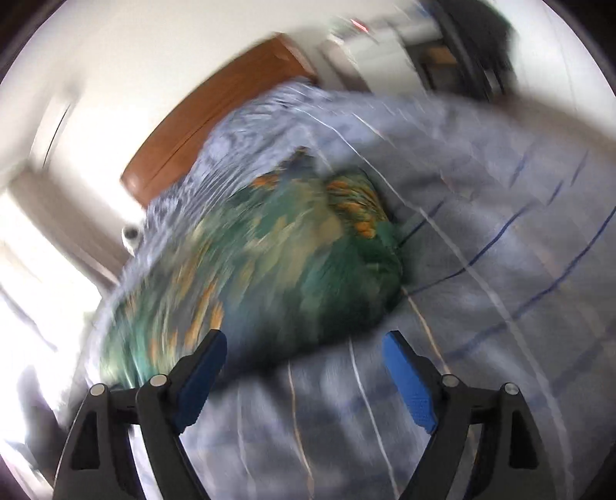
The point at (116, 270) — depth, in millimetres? Looks like 1952 millimetres.
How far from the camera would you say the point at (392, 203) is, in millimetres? About 195 millimetres from the camera.
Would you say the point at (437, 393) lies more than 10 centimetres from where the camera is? Nope
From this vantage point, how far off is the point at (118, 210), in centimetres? It's about 184.8 centimetres away.
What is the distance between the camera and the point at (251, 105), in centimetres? Estimated at 122.6 centimetres.
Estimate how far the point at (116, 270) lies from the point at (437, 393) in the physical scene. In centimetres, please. Around 279.0 centimetres.
